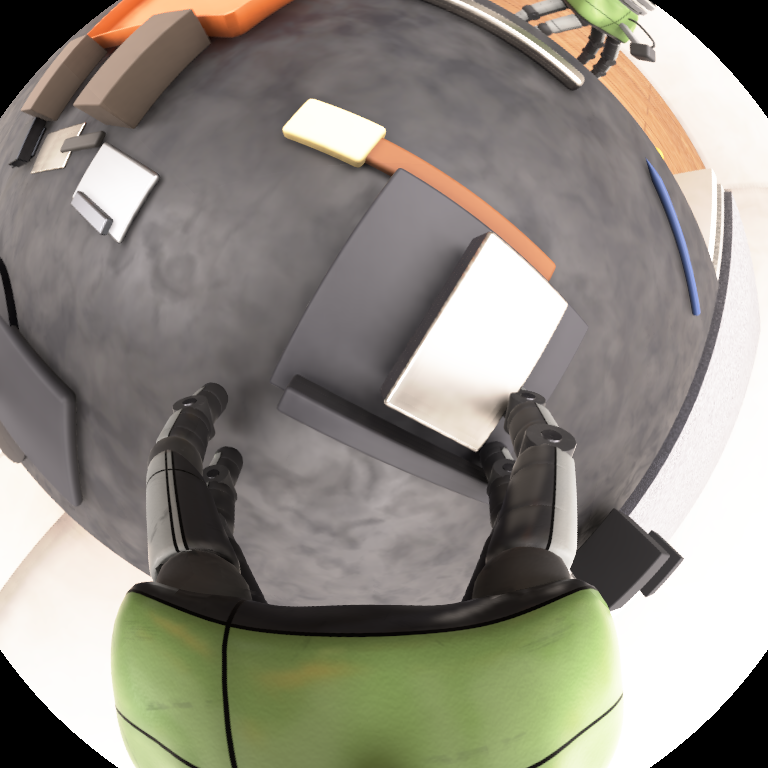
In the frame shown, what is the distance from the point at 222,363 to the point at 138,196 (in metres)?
0.125

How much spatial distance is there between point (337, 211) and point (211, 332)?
3.70 inches

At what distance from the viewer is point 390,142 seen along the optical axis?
10.9cm

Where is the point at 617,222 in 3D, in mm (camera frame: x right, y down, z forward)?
(182, -126, 139)

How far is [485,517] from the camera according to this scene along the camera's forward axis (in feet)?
0.647

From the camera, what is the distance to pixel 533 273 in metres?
0.097

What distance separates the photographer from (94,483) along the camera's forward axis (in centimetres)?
14.9

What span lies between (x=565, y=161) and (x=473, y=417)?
19.2cm

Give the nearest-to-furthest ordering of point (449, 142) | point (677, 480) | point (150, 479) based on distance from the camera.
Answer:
point (150, 479) → point (449, 142) → point (677, 480)

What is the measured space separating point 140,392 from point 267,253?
0.407ft

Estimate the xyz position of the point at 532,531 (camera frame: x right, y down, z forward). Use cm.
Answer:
(2.8, 2.8, 4.3)

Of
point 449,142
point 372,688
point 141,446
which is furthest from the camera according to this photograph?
point 141,446

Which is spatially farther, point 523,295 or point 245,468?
point 245,468

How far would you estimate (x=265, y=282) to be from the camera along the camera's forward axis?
5.15 inches

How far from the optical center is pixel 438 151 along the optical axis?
11.9cm

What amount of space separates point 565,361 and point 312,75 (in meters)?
0.235

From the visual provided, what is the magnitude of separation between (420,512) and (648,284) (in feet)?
0.897

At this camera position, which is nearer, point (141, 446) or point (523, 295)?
point (523, 295)

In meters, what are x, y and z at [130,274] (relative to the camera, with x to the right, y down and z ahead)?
(-0.157, -0.068, 0.114)

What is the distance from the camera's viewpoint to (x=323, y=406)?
10.9 cm

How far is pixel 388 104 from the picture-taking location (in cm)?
10.6

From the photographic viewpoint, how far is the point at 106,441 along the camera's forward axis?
0.141 m

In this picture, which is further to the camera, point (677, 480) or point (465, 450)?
point (677, 480)
